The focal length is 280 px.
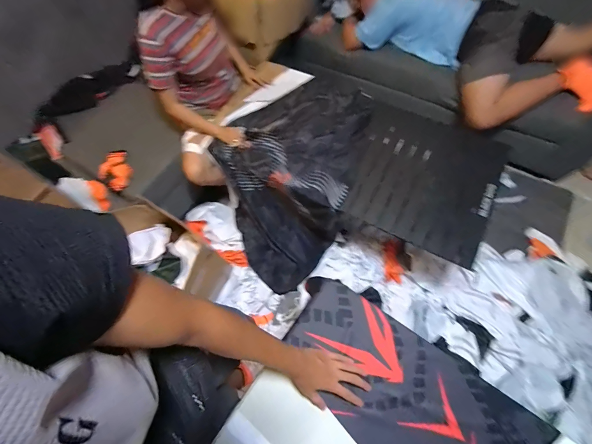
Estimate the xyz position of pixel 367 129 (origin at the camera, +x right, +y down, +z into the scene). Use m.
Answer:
(0.310, -0.405, 1.217)

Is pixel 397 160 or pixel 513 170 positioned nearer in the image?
pixel 397 160

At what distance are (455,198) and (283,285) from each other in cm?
84.9

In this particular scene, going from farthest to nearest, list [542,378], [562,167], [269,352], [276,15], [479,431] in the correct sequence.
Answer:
[562,167], [276,15], [542,378], [479,431], [269,352]

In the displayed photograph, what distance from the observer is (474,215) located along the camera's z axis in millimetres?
1032

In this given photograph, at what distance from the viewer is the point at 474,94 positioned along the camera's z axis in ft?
4.435

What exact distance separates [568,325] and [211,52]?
1.795m

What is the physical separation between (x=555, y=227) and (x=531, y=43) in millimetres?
943

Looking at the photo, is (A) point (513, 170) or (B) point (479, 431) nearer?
(B) point (479, 431)

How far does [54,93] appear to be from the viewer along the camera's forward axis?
139.6 centimetres

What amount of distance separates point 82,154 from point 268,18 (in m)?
1.137

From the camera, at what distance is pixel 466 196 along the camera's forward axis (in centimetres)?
107.6

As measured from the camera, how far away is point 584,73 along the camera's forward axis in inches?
45.83

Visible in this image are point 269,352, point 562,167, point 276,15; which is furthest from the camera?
point 562,167

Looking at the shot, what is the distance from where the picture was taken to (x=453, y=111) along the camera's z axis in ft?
4.811

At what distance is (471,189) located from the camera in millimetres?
1082

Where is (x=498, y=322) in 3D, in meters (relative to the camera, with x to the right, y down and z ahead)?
(0.817, 0.406, 1.126)

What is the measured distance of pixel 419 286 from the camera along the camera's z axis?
1.303 m

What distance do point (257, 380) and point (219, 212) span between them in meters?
1.045

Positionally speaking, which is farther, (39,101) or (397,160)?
(39,101)

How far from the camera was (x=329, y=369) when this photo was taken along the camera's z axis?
0.531m

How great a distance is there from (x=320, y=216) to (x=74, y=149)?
127.9 cm

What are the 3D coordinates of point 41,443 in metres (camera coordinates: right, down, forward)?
(-0.129, 0.112, 0.141)
